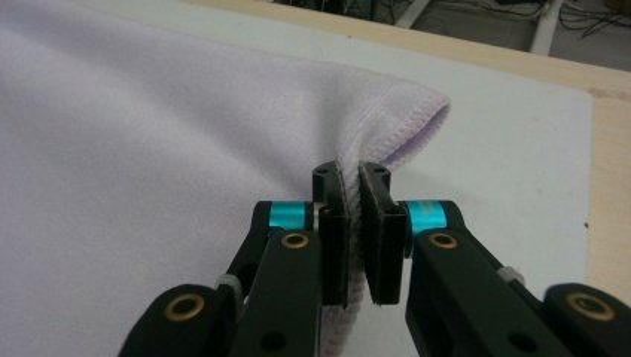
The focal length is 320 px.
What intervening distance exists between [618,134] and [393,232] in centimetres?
24.5

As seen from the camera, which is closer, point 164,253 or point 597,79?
point 164,253

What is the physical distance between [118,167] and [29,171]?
58 mm

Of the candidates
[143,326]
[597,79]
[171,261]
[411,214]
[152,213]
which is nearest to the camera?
[143,326]

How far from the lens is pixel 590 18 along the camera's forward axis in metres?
1.52

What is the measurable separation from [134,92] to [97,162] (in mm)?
51

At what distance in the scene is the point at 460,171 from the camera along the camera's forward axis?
0.633 ft

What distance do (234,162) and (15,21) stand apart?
24.9 cm

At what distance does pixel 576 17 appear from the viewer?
1540 millimetres

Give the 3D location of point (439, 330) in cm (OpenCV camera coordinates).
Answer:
(2.5, 3.0, 6.3)

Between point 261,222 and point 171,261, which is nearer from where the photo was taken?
point 261,222

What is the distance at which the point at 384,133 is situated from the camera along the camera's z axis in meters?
0.13

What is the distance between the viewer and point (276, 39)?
11.96 inches

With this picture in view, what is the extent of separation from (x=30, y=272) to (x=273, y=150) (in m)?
0.14

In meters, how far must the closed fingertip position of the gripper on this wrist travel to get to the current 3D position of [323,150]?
0.05

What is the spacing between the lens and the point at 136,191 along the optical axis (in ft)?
0.58

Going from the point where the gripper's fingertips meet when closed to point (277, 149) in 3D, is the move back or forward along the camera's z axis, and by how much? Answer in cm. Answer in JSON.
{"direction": "forward", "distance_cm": 5.6}

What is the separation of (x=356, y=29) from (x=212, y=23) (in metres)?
0.15

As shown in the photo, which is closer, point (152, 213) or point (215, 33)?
point (152, 213)

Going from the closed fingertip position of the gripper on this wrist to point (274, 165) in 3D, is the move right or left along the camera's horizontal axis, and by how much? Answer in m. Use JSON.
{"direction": "left", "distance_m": 0.030}

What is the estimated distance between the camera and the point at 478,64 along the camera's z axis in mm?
285

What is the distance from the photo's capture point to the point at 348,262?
9.0 centimetres

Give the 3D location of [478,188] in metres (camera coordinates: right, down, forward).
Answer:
(0.094, 0.006, 0.185)

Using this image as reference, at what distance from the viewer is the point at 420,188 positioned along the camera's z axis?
187mm

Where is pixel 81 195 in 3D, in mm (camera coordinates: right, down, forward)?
(-131, 10, 180)

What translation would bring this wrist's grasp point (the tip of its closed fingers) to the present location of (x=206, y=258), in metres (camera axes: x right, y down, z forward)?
(-0.057, 0.029, 0.031)

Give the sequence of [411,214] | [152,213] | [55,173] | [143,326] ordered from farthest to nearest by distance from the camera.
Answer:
[55,173] > [152,213] > [411,214] > [143,326]
